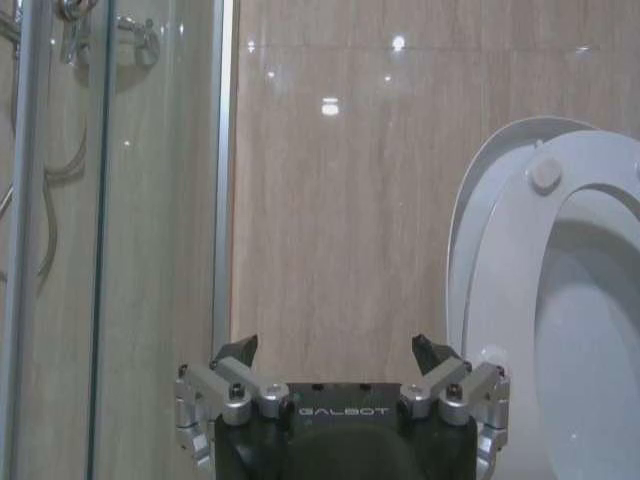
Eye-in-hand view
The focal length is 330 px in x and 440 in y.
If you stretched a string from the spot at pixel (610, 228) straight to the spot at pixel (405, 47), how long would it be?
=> roughly 0.487 m
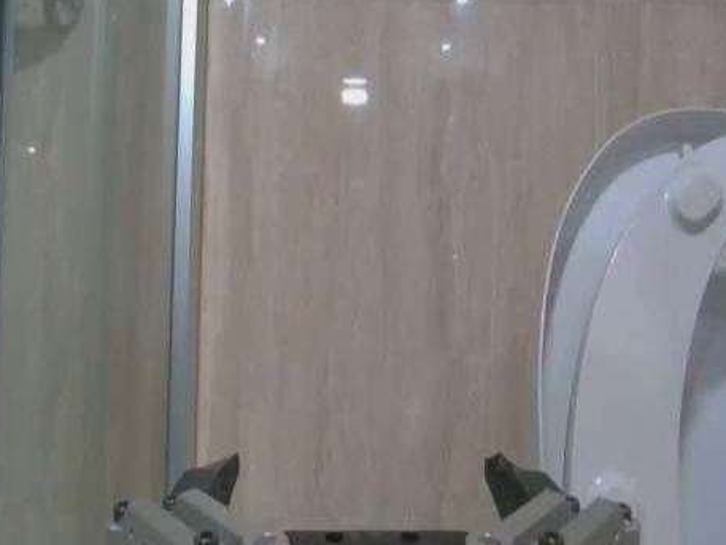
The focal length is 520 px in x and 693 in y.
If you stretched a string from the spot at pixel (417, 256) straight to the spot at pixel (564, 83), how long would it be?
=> roughly 0.280 m
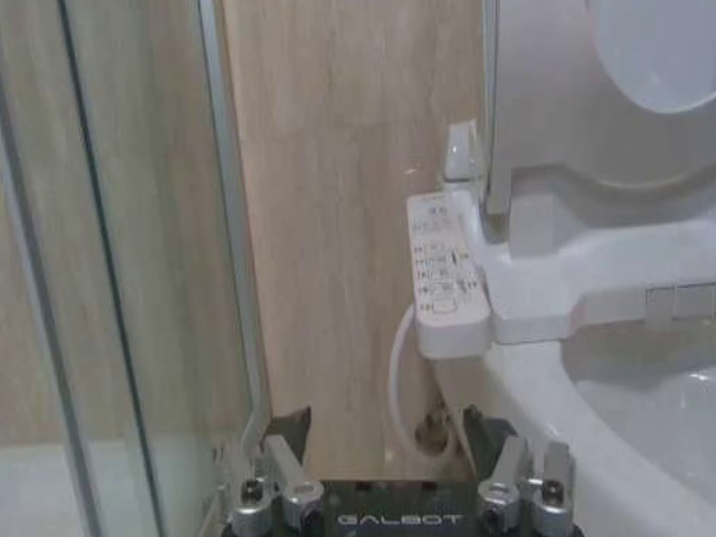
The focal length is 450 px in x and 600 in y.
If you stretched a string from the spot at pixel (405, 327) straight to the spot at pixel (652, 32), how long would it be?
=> roughly 0.419 m
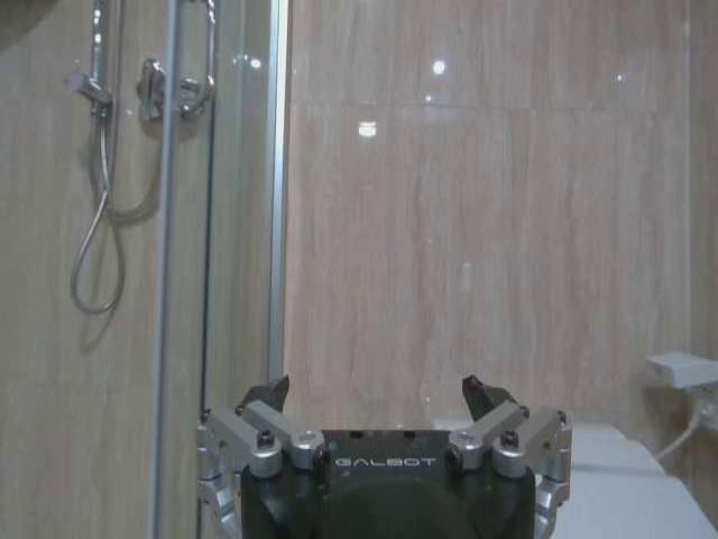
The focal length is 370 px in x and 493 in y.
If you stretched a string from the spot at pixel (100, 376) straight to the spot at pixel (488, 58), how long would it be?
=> roughly 1.180 m
